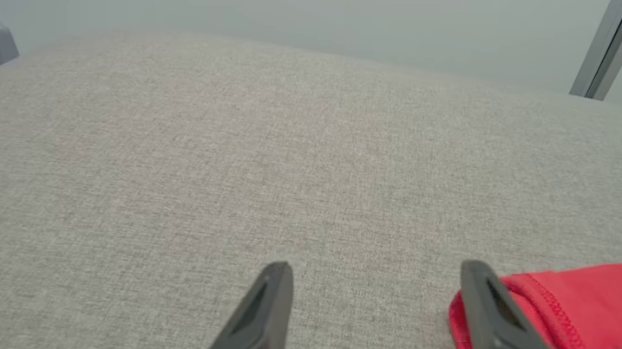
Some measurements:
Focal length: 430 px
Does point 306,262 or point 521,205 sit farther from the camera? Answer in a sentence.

Comparing point 306,262 with point 521,205, the object at greater depth is point 521,205.

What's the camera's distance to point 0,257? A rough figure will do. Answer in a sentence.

The photo places point 0,257 at a depth of 20 cm.

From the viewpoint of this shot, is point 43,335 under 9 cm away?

no

